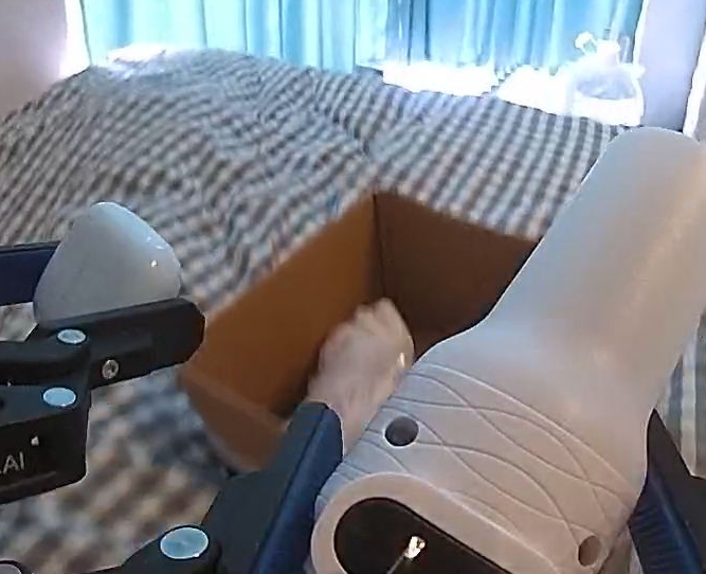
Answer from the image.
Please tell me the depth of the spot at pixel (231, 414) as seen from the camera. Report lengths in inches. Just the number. 12.4
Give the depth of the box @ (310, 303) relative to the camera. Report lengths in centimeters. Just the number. 41.9
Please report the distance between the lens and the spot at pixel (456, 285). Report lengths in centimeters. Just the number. 43.7
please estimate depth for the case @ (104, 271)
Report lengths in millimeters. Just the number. 177
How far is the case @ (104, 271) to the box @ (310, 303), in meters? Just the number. 0.246
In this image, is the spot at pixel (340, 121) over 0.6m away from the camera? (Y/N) Y.
